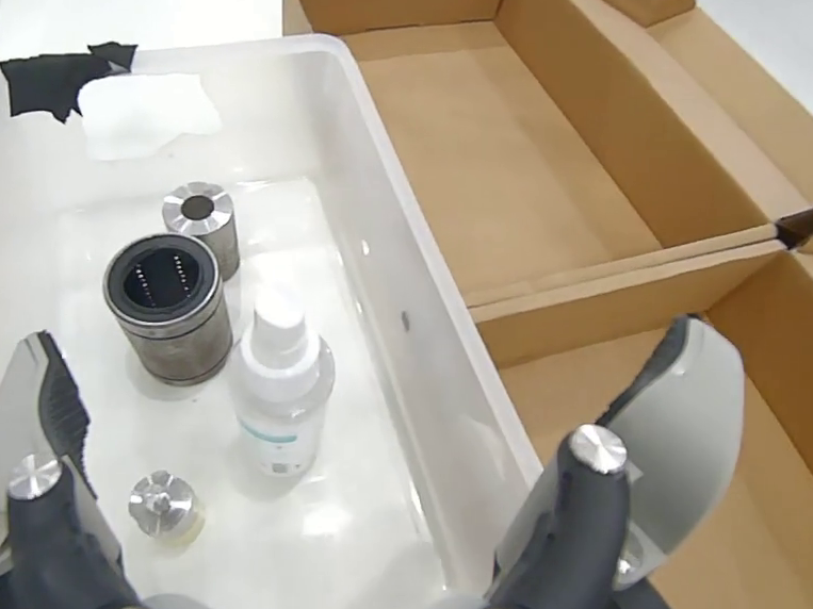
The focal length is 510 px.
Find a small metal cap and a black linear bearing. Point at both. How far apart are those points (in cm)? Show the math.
Small metal cap: at (166, 503), depth ≈ 20.4 cm
Black linear bearing: at (173, 312), depth ≈ 21.9 cm
Gap in the image plane ≈ 7.6 cm
Depth gap = 21.9 − 20.4 = 1.5 cm
Straight-line distance = √(gap in the image plane² + depth gap²) = √(7.6² + 1.5²) = 7.7 cm
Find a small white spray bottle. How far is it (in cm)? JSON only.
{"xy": [279, 384], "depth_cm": 16.7}
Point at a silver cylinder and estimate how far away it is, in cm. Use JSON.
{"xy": [200, 216], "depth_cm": 27.2}
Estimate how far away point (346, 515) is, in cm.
24.8
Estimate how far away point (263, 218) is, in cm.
33.7
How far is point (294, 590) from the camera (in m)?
0.23
